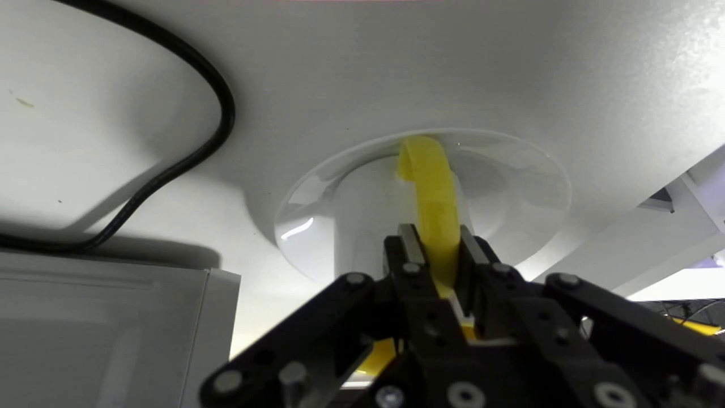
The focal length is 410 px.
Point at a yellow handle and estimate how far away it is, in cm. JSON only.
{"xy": [423, 169], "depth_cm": 17.3}
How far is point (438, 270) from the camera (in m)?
0.157
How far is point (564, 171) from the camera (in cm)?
24.7
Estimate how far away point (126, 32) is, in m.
0.167
